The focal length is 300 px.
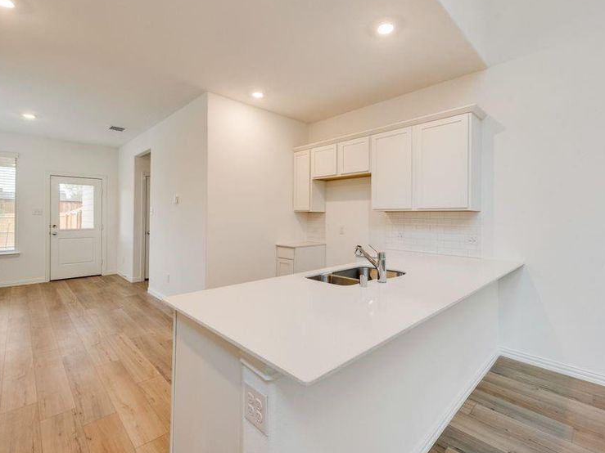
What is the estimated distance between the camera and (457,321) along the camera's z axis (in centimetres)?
197

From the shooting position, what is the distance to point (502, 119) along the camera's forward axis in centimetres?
272

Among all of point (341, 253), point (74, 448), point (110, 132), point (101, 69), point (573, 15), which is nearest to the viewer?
point (74, 448)

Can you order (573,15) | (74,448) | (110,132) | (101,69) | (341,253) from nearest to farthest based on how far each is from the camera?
(74,448)
(573,15)
(101,69)
(341,253)
(110,132)

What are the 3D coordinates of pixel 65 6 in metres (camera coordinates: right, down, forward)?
(-1.64, -1.53, 2.07)

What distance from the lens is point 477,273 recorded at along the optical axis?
217 cm

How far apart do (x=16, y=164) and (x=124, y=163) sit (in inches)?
64.8

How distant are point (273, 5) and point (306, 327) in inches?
82.2

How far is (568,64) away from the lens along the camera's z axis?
2.38 m

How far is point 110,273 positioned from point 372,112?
6249 millimetres

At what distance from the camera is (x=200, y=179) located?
3.55 m

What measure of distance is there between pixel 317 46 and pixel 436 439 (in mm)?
2909

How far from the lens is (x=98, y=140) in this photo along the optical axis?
19.1 ft

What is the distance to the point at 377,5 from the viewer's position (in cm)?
197

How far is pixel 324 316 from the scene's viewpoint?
50.8 inches

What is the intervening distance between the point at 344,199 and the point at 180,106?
2.48 m

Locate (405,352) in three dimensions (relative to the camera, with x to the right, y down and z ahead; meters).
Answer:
(0.50, 0.61, 1.46)

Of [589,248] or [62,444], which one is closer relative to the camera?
[62,444]

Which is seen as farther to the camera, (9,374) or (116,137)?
(116,137)

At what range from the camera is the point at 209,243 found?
3426 mm

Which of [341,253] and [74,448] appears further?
[341,253]

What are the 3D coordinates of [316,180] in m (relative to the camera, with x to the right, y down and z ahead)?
(0.20, -0.64, 4.10)

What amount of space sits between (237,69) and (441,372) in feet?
9.91
